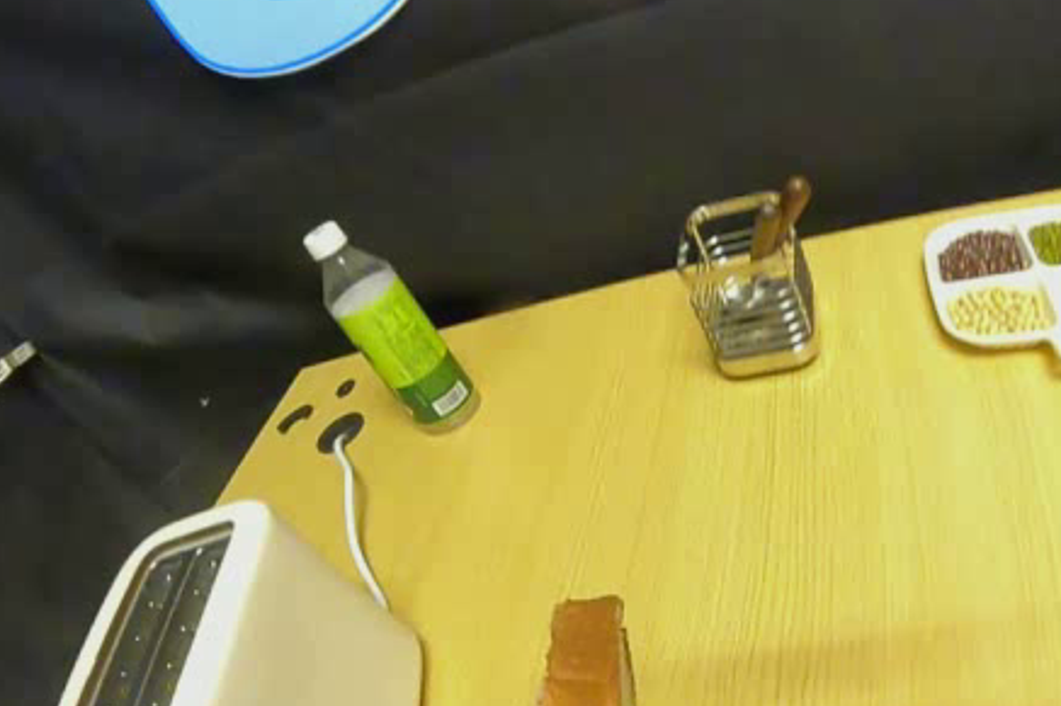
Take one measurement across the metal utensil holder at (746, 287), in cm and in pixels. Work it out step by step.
Physical size ≈ 8.0 cm
Edge pixels: (686, 283), (807, 275)
Apparent size = √((807 - 686)² + (283 - 275)²) = 121 px
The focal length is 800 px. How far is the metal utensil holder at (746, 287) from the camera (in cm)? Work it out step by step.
Distance = focal length · physical size / apparent size = 800 · 8.0 / 121 = 52.9 cm
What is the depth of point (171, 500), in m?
1.05
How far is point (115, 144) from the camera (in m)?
0.70
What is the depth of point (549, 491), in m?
0.53
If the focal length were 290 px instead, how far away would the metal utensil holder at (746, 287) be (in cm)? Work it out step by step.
Distance = focal length · physical size / apparent size = 290 · 8.0 / 121 = 19.2 cm
